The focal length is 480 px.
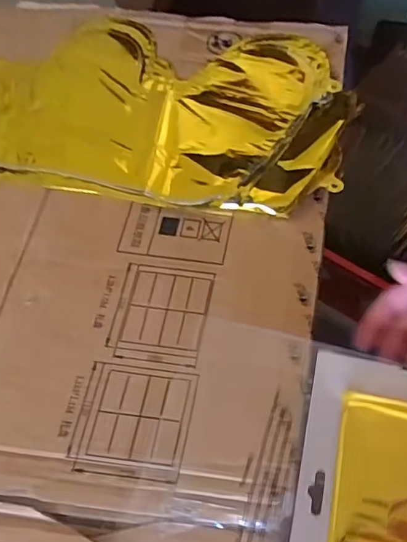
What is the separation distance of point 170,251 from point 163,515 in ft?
0.70

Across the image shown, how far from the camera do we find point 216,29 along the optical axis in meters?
0.58

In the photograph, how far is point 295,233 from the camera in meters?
0.42

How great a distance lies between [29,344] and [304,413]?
218 mm

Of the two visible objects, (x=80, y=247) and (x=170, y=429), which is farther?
(x=80, y=247)

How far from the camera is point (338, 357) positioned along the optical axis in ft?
1.04

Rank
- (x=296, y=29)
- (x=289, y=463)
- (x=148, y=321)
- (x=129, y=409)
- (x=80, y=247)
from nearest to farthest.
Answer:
(x=289, y=463) < (x=129, y=409) < (x=148, y=321) < (x=80, y=247) < (x=296, y=29)

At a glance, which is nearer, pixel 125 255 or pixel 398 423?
pixel 398 423

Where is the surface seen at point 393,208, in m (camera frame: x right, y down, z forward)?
(0.298, -0.093, 0.738)

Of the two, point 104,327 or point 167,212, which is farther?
point 167,212

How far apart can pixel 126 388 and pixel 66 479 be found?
0.244 ft

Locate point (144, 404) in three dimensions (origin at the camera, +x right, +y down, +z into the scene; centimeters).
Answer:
(-4.2, 10.1, 35.5)

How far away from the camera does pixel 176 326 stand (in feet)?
1.27

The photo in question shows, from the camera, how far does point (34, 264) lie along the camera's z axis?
0.44 meters

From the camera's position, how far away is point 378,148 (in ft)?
2.53

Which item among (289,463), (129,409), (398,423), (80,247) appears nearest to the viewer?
(398,423)

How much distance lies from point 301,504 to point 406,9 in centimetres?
192.6

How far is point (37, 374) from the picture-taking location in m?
0.38

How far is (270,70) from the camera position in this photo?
1.744ft

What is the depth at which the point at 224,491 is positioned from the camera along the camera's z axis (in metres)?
0.31

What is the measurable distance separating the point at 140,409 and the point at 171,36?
408mm

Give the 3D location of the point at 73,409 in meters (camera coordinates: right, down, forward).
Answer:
(-0.093, 0.105, 0.361)

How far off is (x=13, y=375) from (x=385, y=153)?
0.63 m
